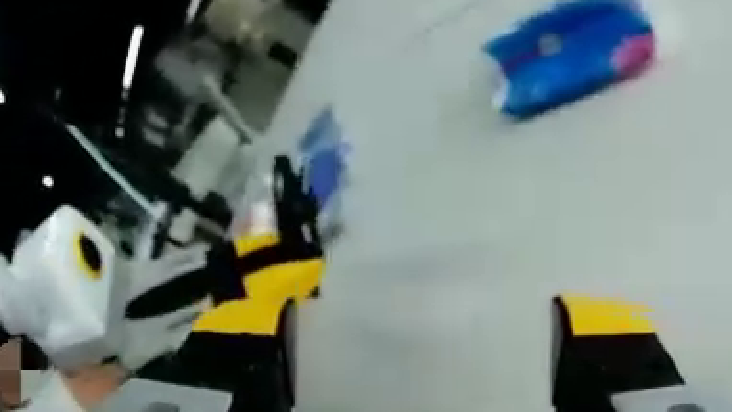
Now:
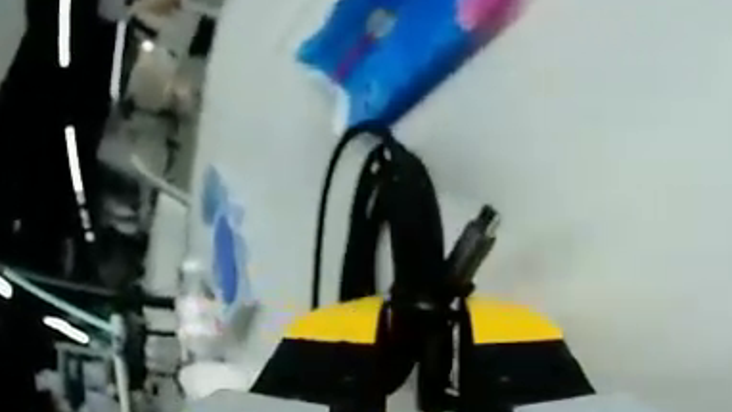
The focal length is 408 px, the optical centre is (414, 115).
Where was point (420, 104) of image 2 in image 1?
[562, 107]
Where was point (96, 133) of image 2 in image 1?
[160, 41]
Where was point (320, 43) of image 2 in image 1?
[502, 43]
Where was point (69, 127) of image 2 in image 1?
[139, 27]
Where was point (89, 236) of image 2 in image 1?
[118, 132]
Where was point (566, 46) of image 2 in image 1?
[670, 98]
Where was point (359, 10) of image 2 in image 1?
[538, 31]
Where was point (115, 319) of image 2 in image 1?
[161, 205]
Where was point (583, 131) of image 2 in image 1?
[668, 145]
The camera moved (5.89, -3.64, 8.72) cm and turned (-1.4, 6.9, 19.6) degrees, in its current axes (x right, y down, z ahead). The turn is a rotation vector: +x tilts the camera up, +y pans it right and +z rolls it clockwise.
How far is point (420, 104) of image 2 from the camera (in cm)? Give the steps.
Same point in image 1: (562, 107)
Lens distortion: too large to triangulate
Depth: about 18.9 cm
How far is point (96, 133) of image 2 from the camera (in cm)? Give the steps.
Same point in image 1: (160, 41)
Lens distortion: too large to triangulate
Depth: about 356.5 cm
